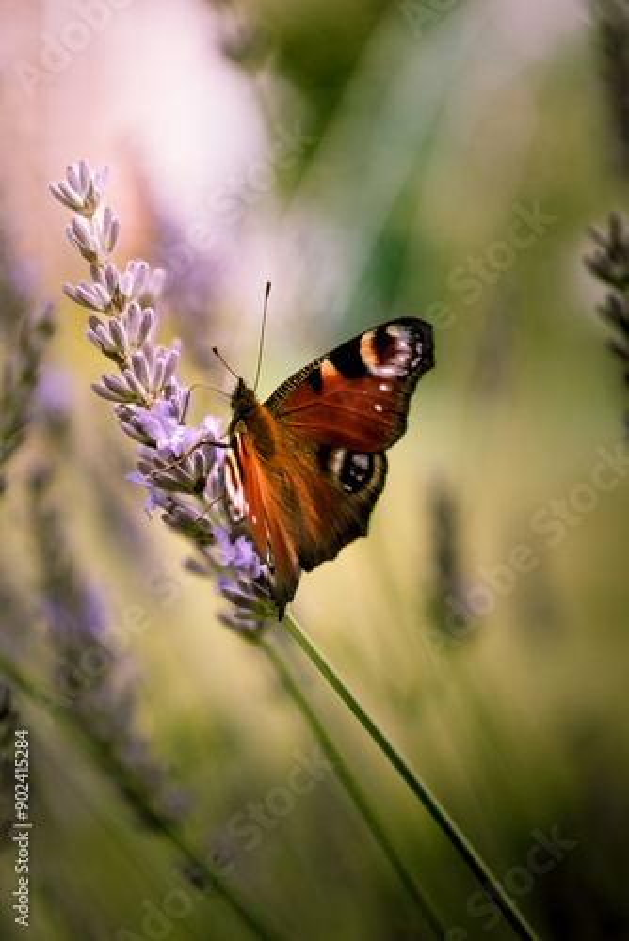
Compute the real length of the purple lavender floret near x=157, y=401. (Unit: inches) 2.6 in
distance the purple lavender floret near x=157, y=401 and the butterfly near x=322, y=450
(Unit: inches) 1.1 in
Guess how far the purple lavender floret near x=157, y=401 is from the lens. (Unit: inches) 5.8 in
